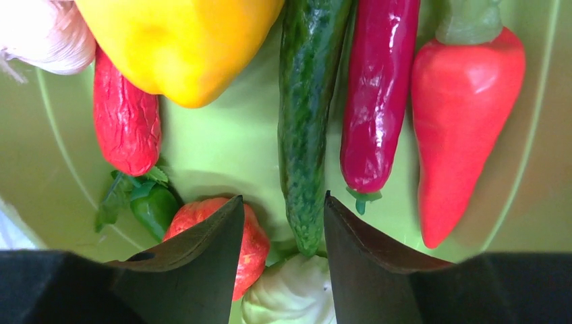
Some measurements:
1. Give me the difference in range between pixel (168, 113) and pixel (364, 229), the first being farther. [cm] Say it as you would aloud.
ten centimetres
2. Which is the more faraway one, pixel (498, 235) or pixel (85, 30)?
pixel (498, 235)
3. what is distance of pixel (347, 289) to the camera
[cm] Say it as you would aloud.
nine centimetres
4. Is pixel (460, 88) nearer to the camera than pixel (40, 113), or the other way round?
pixel (460, 88)
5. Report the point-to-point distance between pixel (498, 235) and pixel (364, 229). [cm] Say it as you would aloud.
eleven centimetres
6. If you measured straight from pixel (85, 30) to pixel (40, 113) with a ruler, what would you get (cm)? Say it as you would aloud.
seven centimetres
